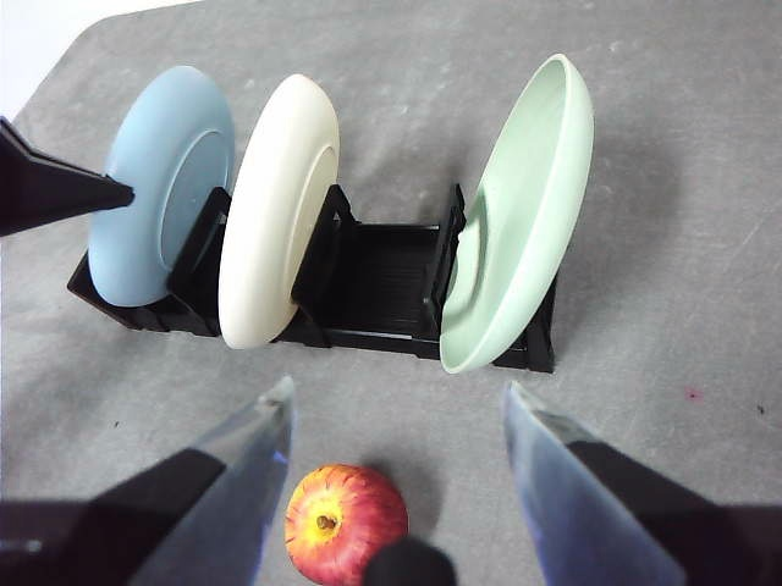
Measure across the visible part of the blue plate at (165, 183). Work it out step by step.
True size ≈ 18.4 cm
Edges: (99, 293), (213, 83)
Size in pixels = sqrt((213 - 99)^2 + (293 - 83)^2) = 239 px
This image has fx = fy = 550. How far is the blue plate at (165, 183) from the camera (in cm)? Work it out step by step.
Distance from the camera = focal length * true size / size in pixels = 550 * 18.4 / 239 = 42.3 cm
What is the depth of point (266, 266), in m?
0.328
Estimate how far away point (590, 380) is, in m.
0.372
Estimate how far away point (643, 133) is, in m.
0.461
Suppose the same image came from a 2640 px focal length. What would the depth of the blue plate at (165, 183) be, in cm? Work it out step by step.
Distance from the camera = focal length * true size / size in pixels = 2640 * 18.4 / 239 = 203.2 cm
